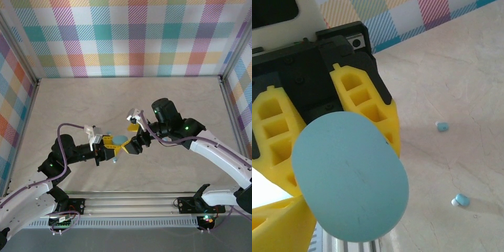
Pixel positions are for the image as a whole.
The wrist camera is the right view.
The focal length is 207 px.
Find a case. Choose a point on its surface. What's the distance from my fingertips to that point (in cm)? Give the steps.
Where the fingertips would meet: at (411, 204), depth ≈ 9.3 cm
Case: at (349, 184), depth ≈ 8.1 cm
Ahead = object depth - fingertip depth = 8.1 - 9.3 = -1.2 cm
Right of the fingertips ≈ -2.5 cm
Down from the fingertips ≈ -1.2 cm
Straight-line distance = √(ahead² + right² + down²) = √((-1.2)² + (-2.5)² + (-1.2)²) = 3.0 cm
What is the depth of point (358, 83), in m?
0.121
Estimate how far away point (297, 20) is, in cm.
12.8
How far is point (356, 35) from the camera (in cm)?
14.5
